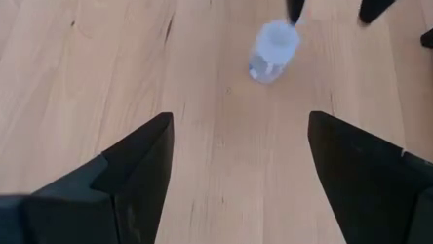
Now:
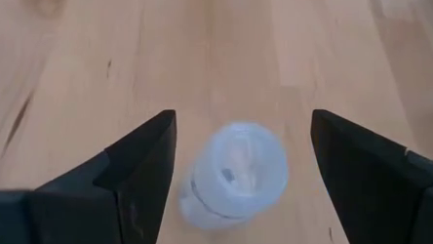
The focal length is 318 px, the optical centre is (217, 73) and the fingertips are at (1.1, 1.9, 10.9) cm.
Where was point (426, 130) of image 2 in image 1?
[404, 53]
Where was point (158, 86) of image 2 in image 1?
[239, 15]
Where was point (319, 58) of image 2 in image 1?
[336, 1]
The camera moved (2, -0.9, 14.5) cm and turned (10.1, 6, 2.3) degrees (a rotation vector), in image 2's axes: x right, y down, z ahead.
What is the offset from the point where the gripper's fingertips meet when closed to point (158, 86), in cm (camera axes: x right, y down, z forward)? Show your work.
Match in image 1: (239, 15)
Lens distortion: small
Corrected for the turn = (239, 15) rotated by (-10.1, -6, -2.3) degrees = (204, 72)
Parallax in x = 204 - 158 = 46 px
Pixels from centre = 204 - 217 = -13 px
Depth = (focal length * move right - pixels from centre * move ahead) / parallax = (318 * 2 - (-13) * 14.5) / 46 = (636 - (-188.5)) / 46 = 824.5 / 46 = 17.9 cm
Right of the camera = (x - centre x) * depth / focal length = (158 - 217) * 17.9 / 318 = -3.3 cm
Down from the camera = (y - centre y) * depth / focal length = (86 - 73) * 17.9 / 318 = 0.7 cm
From the fingertips = (right, down, depth) - fingertips = (-3.3, 0.7, 17.9) - (1.1, 1.9, 10.9) = (-4.4, -1.2, 7.0) cm
If I closed now, would that point be between the fingertips? no
